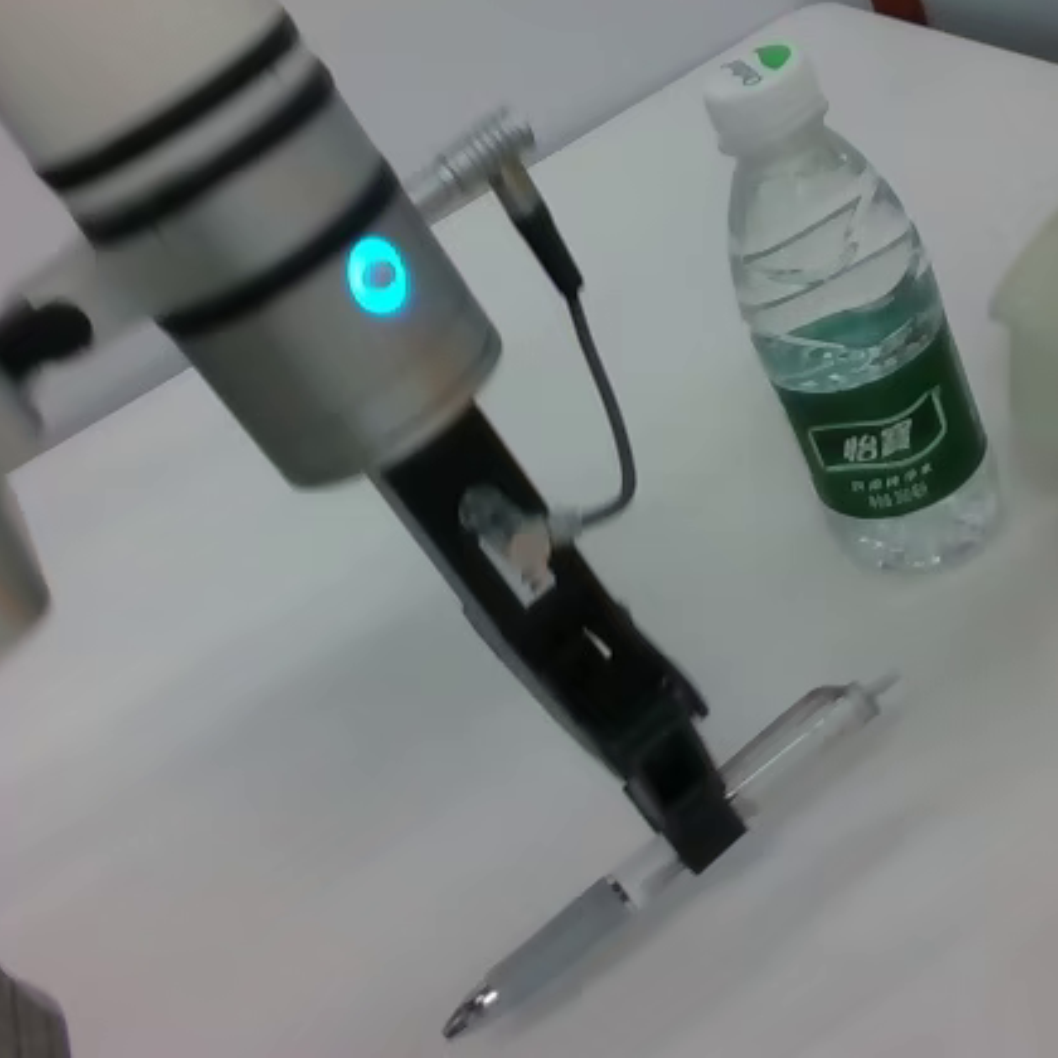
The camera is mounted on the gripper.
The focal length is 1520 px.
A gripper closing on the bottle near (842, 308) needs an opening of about 5.8 cm.
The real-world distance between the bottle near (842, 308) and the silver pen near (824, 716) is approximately 12.1 cm.
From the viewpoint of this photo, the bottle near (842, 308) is 45.7 cm away.
